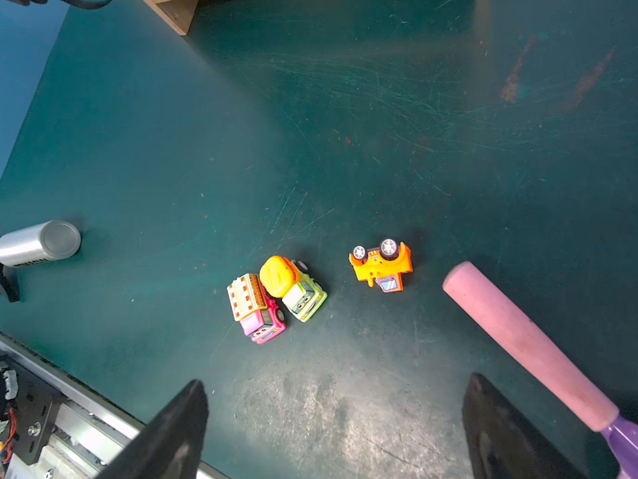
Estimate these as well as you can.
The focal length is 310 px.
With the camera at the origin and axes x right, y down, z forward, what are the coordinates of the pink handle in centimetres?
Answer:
11.7, 6.8, 18.0
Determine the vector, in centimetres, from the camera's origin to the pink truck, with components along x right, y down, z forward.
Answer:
-5.5, 7.0, 25.0
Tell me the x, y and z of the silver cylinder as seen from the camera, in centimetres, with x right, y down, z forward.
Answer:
-35.3, 3.0, 37.5
